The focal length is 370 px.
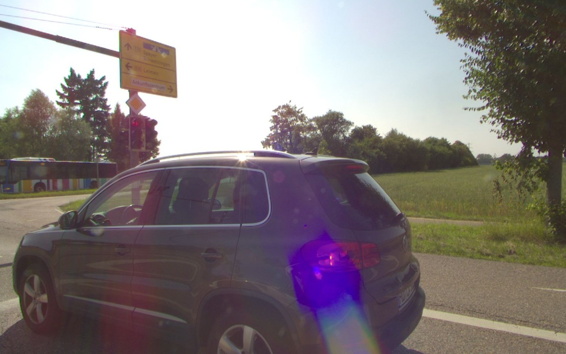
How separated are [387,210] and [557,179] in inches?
295

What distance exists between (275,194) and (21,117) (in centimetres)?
4956

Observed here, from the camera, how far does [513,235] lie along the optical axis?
332 inches

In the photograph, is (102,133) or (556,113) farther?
(102,133)

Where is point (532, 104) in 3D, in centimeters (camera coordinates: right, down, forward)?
(529, -148, 790)

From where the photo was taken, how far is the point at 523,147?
8418 millimetres

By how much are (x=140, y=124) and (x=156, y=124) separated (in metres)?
0.58

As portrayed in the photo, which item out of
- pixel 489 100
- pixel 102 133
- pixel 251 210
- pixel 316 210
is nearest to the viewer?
pixel 316 210

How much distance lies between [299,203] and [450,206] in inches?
553

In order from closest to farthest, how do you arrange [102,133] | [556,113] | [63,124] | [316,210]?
[316,210]
[556,113]
[63,124]
[102,133]

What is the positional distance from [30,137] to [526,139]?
49.6 metres

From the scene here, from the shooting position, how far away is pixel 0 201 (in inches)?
905

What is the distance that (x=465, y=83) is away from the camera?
9.62m

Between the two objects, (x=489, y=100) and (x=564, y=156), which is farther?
(x=489, y=100)

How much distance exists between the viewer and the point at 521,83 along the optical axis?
773 cm

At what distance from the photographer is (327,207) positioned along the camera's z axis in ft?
7.29

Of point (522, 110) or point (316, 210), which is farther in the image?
point (522, 110)

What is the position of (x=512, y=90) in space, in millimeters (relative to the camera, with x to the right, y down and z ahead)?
(4870, -1768, 7899)

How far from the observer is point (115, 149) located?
57799 millimetres

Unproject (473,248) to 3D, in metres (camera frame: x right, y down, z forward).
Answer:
(3.89, 1.40, 7.59)

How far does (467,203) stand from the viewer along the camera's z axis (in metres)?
14.5

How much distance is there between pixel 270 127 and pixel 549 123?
67.1m

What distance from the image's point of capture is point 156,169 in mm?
3064
